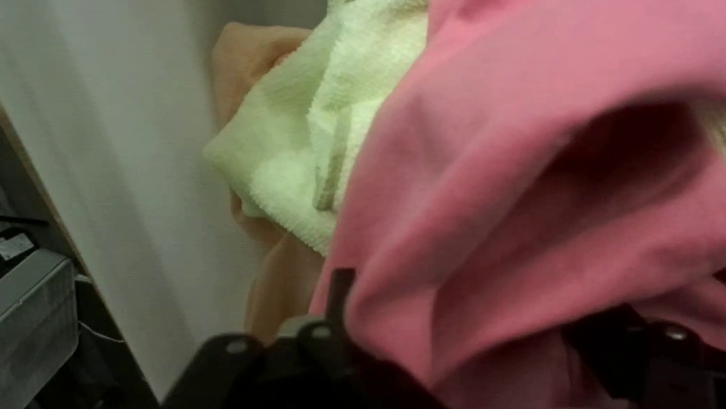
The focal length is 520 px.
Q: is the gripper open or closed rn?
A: Open, jaws apart
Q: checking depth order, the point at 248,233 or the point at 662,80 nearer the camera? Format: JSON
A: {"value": "point at 662,80"}
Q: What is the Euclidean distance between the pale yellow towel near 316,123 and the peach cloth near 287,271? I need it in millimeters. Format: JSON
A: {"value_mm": 90}
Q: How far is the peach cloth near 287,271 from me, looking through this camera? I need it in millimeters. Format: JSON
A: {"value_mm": 256}
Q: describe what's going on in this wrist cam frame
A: The camera is looking closely at a bunch of soft fabric beside a plain whitish surface, with dark gripper parts along the bottom edge. A large pink cloth fills much of the right side, with a pale yellow-green fuzzy cloth and a peach one next to it. At the lower left, past the edge of the whitish surface, there's a grey boxy object in a dark area.
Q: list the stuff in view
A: pink cloth, pale yellow-green cloth, peach cloth, whitish surface, grey boxy object, thin white cable, black gripper parts
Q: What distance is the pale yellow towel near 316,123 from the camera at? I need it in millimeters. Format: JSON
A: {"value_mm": 197}
